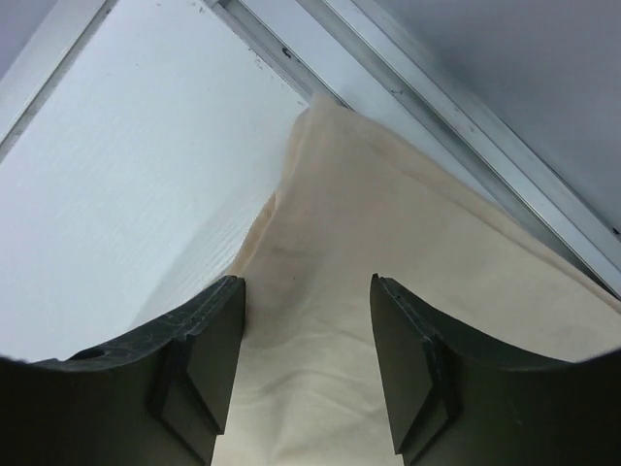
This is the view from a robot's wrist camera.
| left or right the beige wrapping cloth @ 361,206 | right |
